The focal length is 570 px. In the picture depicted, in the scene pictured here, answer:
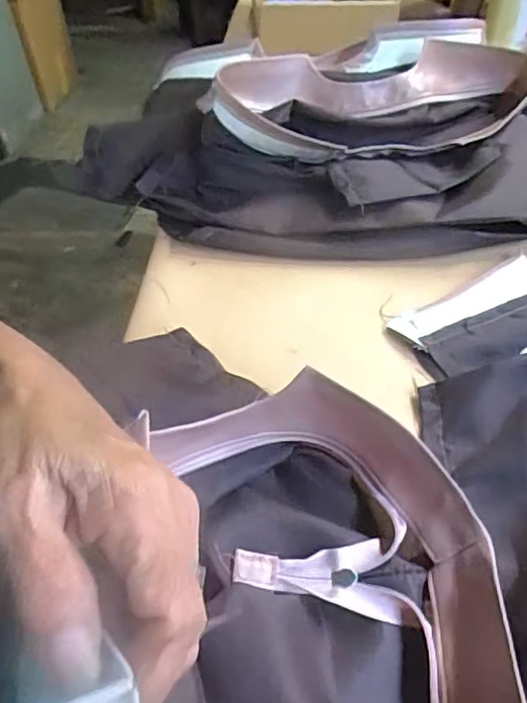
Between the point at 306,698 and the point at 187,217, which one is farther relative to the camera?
the point at 187,217

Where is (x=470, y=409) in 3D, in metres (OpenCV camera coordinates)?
(0.145, 0.040, 0.393)

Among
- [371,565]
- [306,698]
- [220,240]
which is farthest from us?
[220,240]

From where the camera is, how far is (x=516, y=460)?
14.13 inches

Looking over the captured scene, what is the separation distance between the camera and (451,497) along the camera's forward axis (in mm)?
320

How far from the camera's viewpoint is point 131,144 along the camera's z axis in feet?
1.936

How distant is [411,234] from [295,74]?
22.8cm

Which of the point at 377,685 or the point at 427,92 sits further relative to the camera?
the point at 427,92

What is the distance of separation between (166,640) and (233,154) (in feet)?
1.608

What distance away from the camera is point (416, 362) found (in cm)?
43.8

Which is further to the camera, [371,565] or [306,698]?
[371,565]

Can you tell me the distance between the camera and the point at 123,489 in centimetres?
16.3

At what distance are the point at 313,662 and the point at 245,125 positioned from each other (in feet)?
1.473

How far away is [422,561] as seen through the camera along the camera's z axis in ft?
1.053

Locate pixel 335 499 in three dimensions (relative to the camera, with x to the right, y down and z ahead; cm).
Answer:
(4.6, 9.3, 36.1)

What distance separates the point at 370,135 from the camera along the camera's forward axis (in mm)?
591

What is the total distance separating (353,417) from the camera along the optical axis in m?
0.344

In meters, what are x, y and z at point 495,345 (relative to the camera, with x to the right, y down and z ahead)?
(0.181, -0.005, 0.437)

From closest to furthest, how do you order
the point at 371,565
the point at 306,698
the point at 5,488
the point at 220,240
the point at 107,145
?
the point at 5,488, the point at 306,698, the point at 371,565, the point at 220,240, the point at 107,145

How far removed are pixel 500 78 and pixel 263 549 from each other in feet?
1.979

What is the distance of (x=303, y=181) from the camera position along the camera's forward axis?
1.840 feet

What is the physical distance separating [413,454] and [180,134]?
398mm

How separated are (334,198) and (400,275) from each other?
10.3 centimetres
